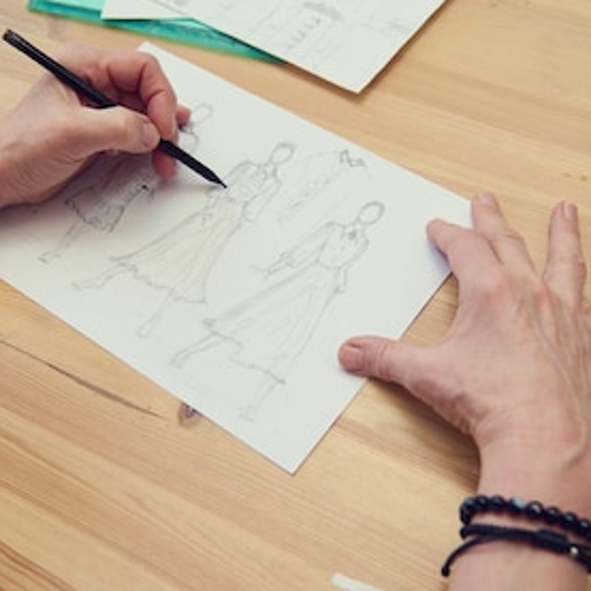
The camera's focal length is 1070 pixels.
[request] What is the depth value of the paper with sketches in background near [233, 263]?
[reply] The camera sees the paper with sketches in background near [233, 263] at a depth of 57.5 centimeters.
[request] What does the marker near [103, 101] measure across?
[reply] The breadth of the marker near [103, 101] is about 0.8 centimeters.
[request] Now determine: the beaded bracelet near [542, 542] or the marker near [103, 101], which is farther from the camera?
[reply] Of the beaded bracelet near [542, 542] and the marker near [103, 101], the one with the larger depth is the marker.
